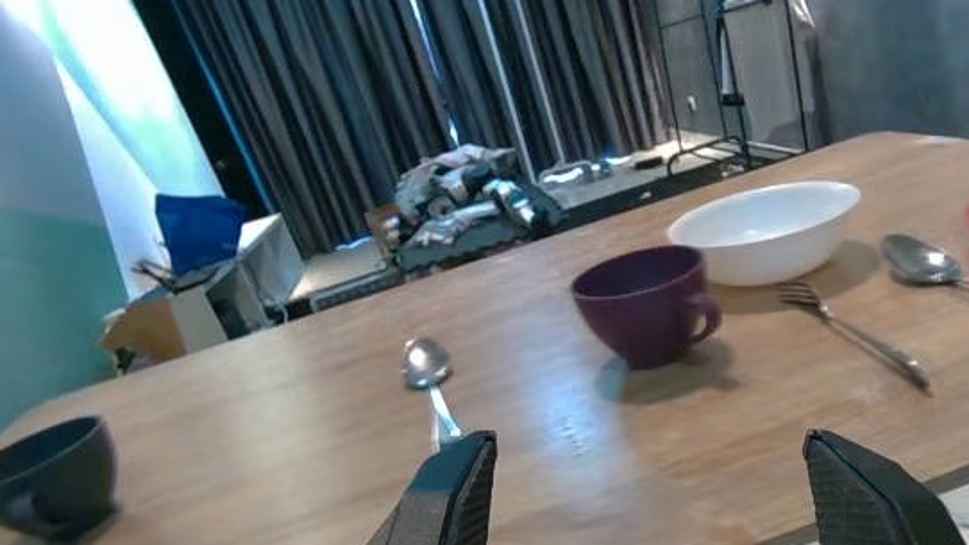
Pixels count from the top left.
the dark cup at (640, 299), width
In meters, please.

Looks like 0.076 meters.

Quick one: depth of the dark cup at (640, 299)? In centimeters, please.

I'd say 45.2 centimeters.

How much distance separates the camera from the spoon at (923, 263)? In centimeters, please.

Maybe 49.5 centimeters.

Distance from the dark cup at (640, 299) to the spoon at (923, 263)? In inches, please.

roughly 8.1 inches

